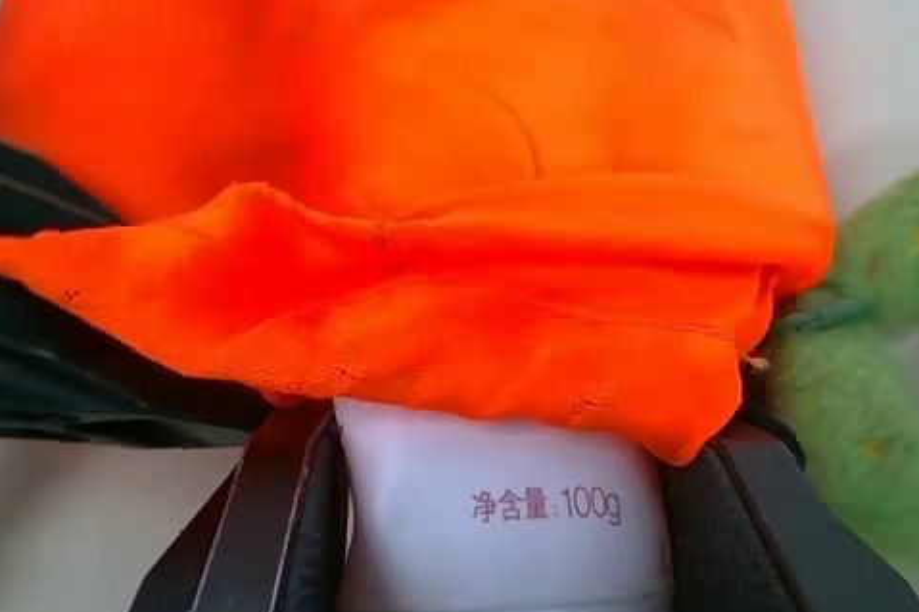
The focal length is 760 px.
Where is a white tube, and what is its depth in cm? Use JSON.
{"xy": [505, 589], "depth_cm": 7.1}
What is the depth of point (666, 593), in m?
0.078
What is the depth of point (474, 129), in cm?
8.4
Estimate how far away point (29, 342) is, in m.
0.071
